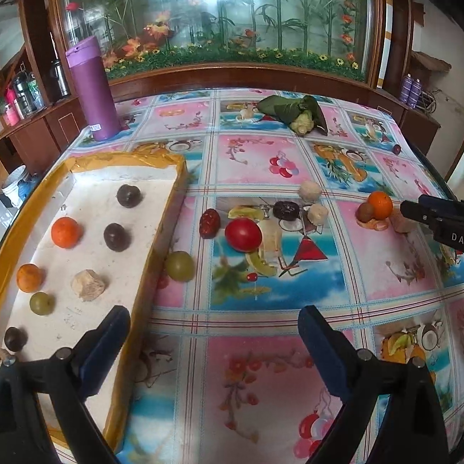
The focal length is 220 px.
Taking the white tray near x=160, y=157 as reference, the red tomato near x=242, y=234 appears on the right side in the photo.
the on-screen vertical direction for getting the red tomato near x=242, y=234 to the white tray near x=160, y=157 is up
To get the green fruit near x=180, y=266 to the position of the white tray near x=160, y=157, move it in camera terms 0.035 m left, 0.118 m up and 0.058 m forward.
